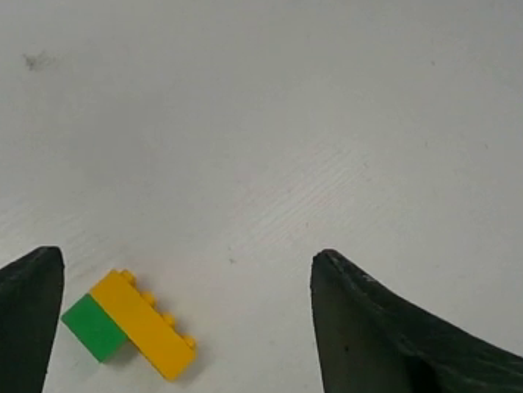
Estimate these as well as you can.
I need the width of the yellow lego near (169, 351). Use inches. 0.7
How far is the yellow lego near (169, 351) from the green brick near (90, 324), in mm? 43
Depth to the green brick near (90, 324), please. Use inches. 11.7
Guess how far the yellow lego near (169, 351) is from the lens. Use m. 0.296
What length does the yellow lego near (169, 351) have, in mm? 63
